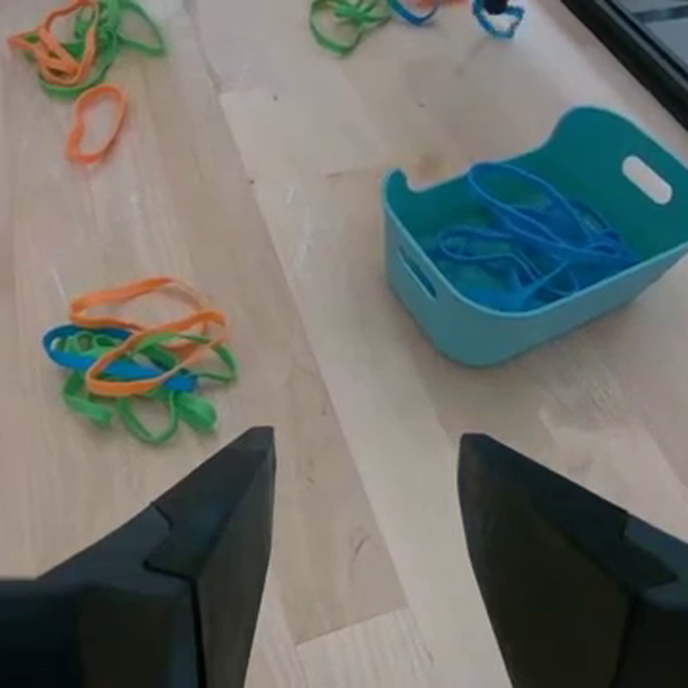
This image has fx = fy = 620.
In this image, the depth of the teal basket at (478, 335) is roughly 277 mm.
Compared with the jaws, the teal basket is off to the right.
